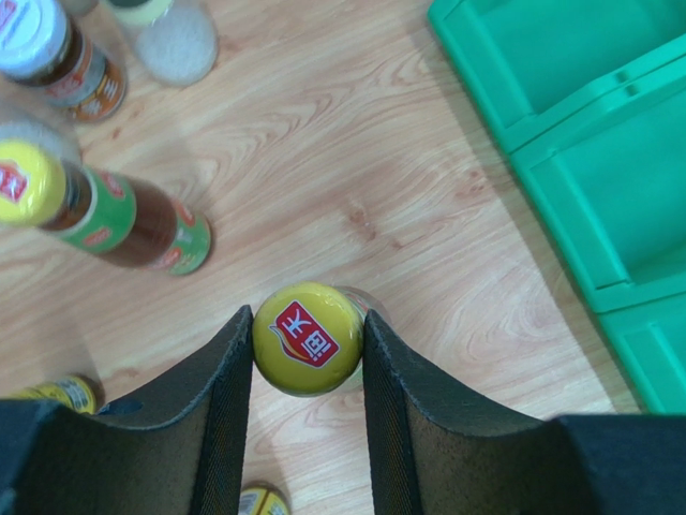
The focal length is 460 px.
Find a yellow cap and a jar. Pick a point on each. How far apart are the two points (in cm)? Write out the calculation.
Yellow cap: at (18, 182), depth ≈ 17.1 cm
Jar: at (28, 42), depth ≈ 28.3 cm
Difference in the image plane ≈ 12.5 cm
Depth difference = 28.3 − 17.1 = 11.2 cm
Total distance = √(difference in the image plane² + depth difference²) = √(12.5² + 11.2²) = 16.8 cm
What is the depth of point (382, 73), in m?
0.36
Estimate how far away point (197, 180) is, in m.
0.36
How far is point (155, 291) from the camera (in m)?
0.36
